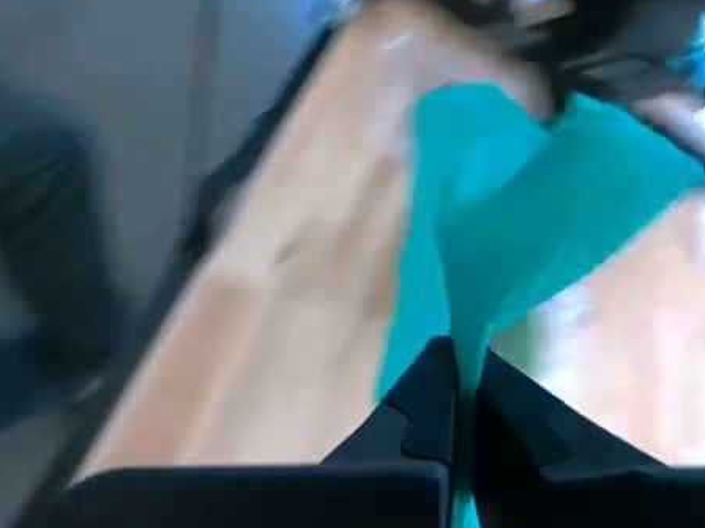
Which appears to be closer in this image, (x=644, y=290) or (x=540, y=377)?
(x=540, y=377)

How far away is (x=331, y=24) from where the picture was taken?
607mm

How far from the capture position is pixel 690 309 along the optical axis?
620mm

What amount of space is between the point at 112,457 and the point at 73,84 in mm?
1161

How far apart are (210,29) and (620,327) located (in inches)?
52.90

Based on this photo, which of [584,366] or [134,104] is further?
[134,104]

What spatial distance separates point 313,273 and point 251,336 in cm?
8.1

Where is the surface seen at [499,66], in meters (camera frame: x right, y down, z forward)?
(0.200, -0.268, 0.678)

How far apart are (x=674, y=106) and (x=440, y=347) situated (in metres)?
0.887

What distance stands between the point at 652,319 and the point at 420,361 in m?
0.617

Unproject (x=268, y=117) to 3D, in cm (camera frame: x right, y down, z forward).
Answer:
(-8.2, -14.7, 52.8)

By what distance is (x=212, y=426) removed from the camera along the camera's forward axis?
0.399 metres

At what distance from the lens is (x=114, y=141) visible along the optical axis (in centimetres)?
124.5

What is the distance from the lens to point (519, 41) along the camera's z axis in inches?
26.97

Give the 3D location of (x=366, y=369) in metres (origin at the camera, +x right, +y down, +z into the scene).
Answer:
(0.014, 0.094, 0.456)

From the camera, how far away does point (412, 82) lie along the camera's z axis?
0.614m

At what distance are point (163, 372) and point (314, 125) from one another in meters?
0.286

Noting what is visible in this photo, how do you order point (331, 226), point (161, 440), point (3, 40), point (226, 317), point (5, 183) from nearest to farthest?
1. point (161, 440)
2. point (226, 317)
3. point (331, 226)
4. point (5, 183)
5. point (3, 40)

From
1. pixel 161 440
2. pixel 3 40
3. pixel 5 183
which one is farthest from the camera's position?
pixel 3 40

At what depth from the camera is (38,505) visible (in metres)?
0.344

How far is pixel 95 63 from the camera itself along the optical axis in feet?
4.292

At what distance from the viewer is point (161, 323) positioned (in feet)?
1.372

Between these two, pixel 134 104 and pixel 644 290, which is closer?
pixel 644 290
